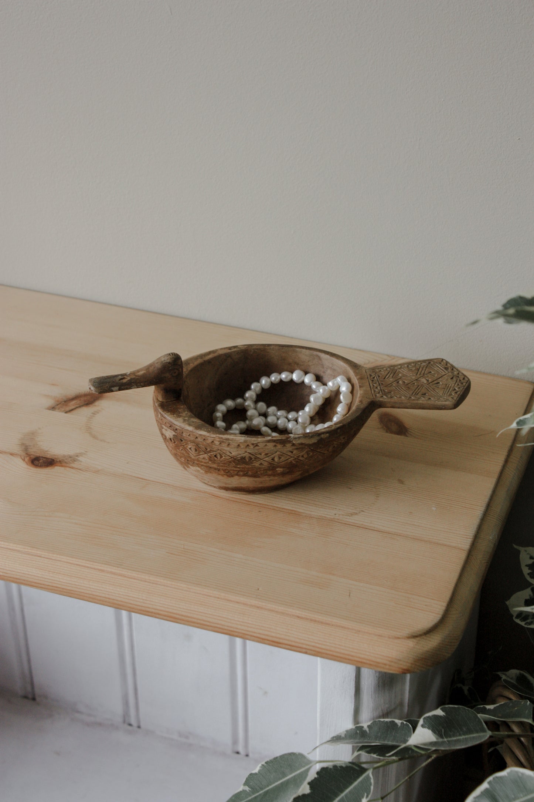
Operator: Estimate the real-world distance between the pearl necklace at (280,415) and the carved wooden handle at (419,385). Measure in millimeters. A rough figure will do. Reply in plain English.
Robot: It comes to 126 mm.
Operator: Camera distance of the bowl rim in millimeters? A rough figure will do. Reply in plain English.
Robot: Somewhere near 783 mm.
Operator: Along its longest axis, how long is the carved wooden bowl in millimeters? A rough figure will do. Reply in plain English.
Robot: Maybe 289 mm.
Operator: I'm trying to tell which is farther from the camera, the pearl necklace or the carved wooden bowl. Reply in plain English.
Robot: The pearl necklace is deeper.
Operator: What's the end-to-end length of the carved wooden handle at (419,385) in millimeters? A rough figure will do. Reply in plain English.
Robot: Looks like 81 mm.
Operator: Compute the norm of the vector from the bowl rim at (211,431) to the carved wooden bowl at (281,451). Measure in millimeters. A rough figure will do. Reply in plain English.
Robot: About 53 mm.
